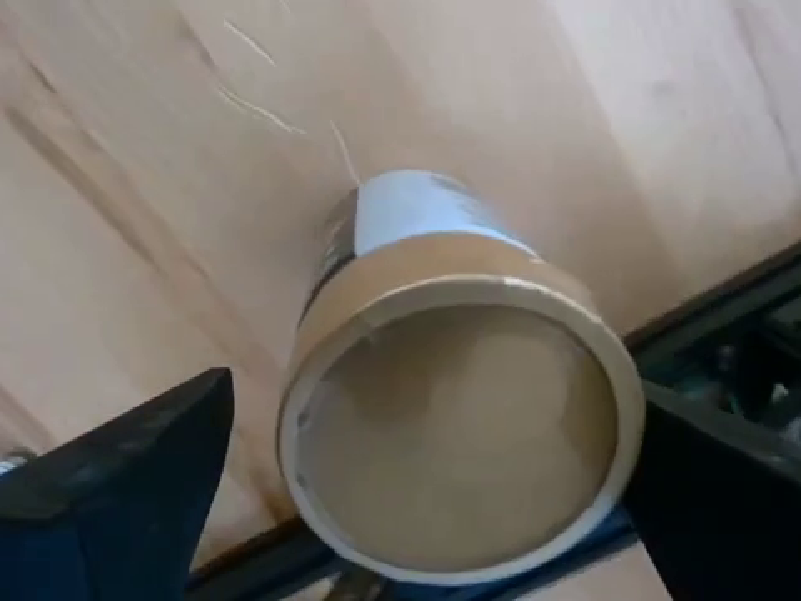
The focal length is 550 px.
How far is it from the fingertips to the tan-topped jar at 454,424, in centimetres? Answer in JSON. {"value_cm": 2.3}
